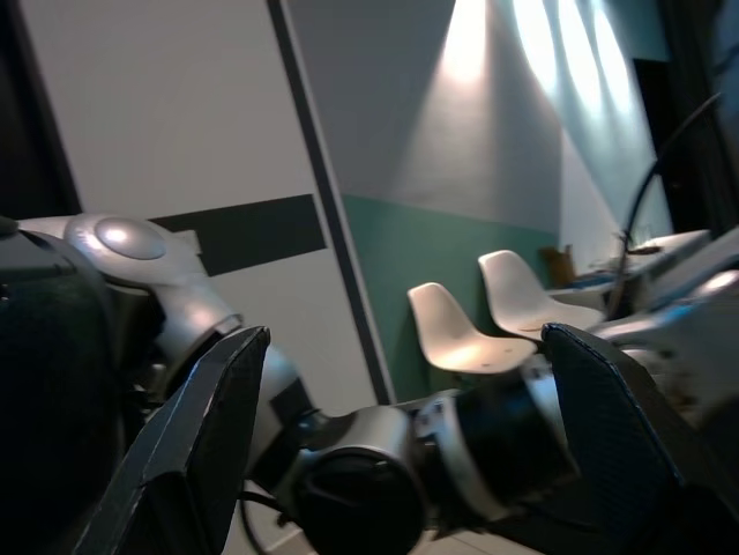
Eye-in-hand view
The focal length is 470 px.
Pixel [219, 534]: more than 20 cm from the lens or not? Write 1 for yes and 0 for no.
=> 0
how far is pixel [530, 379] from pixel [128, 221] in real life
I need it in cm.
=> I get 24 cm.
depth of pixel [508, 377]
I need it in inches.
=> Roughly 9 in from the viewpoint.
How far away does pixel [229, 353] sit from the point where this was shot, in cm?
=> 9 cm or so.
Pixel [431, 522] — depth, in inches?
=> I'd say 9 in.
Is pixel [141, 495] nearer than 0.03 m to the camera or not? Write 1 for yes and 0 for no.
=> 0
